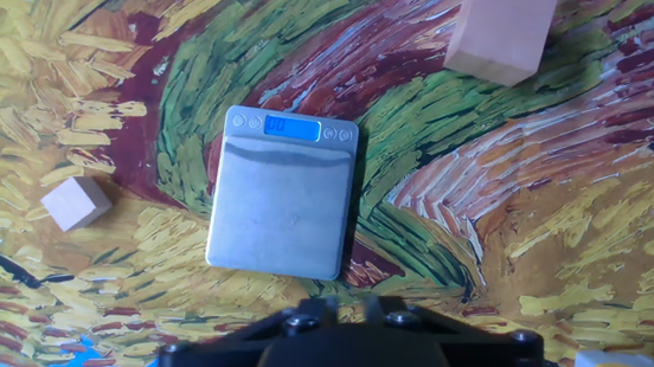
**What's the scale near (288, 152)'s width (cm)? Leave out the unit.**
10.4

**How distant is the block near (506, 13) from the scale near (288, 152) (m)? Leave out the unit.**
0.190

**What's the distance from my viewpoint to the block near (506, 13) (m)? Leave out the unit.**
0.377

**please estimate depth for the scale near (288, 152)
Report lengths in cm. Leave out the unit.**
41.7

